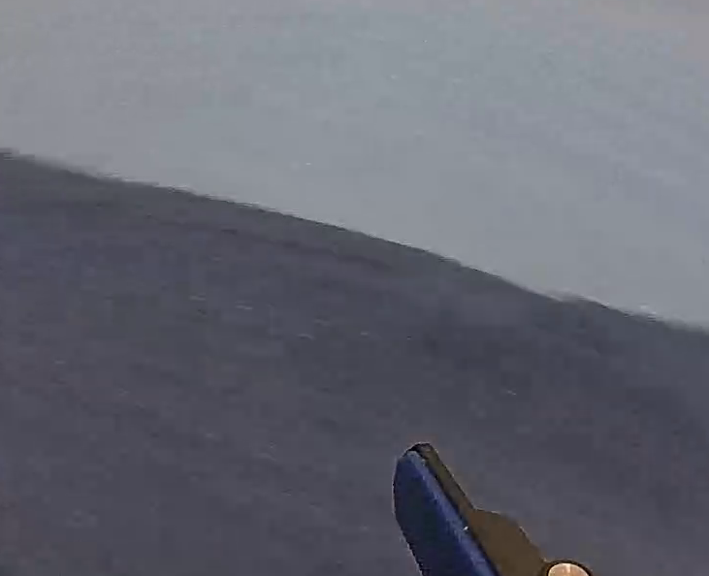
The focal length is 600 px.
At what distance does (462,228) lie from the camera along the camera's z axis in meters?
0.28

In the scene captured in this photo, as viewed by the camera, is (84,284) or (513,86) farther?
(513,86)

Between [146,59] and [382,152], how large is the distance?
16.6 cm

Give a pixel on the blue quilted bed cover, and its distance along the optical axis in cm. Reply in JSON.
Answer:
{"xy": [385, 27], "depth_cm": 41.1}

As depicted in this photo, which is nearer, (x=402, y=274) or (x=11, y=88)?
(x=402, y=274)

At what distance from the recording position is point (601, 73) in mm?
436

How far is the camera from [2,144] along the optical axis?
0.875ft

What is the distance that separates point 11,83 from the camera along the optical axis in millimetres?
308

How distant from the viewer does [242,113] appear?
31.3 centimetres

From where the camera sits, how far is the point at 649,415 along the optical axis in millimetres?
223

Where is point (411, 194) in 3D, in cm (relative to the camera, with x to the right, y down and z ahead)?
(2.9, -4.6, 29.0)

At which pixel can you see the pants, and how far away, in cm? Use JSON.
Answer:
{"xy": [240, 396], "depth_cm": 19.7}

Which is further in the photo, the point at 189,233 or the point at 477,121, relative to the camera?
the point at 477,121

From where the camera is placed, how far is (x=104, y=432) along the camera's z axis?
7.02 inches

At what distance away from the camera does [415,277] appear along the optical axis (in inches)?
9.78

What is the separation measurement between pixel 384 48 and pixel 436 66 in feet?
0.12

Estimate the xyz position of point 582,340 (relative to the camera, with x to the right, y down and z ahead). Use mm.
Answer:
(101, 22, 244)

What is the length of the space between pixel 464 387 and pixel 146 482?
0.386 ft

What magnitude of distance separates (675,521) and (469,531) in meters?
0.15
